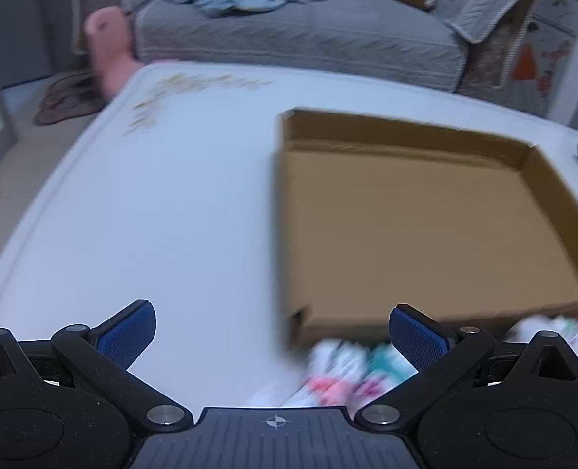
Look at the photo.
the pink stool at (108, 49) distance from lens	35.4 in
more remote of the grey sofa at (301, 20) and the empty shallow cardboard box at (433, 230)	the grey sofa
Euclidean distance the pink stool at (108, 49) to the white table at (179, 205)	35.2 in
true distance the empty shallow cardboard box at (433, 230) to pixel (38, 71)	86.8 in
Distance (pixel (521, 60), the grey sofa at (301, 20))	42.3 in
